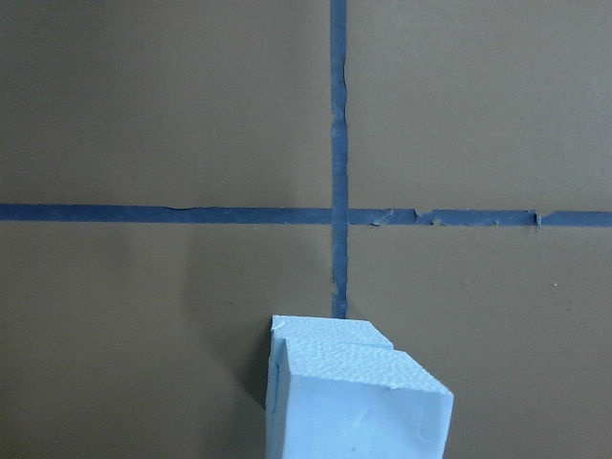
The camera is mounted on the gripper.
[INFO] farther object (the point at [332, 341] | the point at [33, 216]): the point at [33, 216]
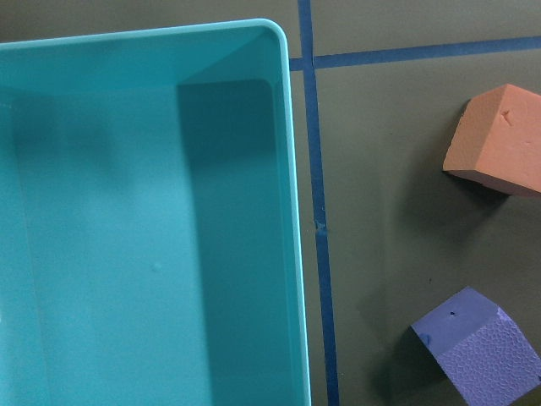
[INFO] farther object (the point at [480, 314] | the point at [158, 270]): the point at [158, 270]
